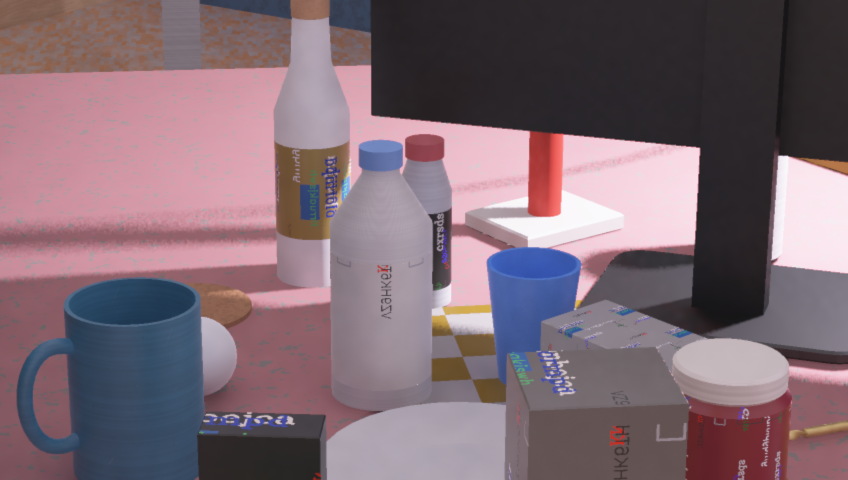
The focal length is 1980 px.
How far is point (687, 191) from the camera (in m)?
1.813
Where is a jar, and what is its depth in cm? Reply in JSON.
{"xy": [735, 409], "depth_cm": 104.8}
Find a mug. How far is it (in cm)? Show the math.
Location: (126, 381)
Edges: (18, 378), (202, 378)
Apparent size = 202 - 18 = 184 px
Actual size ≈ 11.3 cm
Depth = focal length × actual size / apparent size = 1980 × 11.3 / 184 = 121.6 cm
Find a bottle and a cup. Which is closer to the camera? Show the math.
Bottle: at (309, 150), depth ≈ 154.0 cm
Cup: at (528, 296), depth ≈ 135.4 cm
Depths: 135.4 < 154.0
Closer: cup
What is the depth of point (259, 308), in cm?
153.5
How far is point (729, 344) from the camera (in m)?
1.090
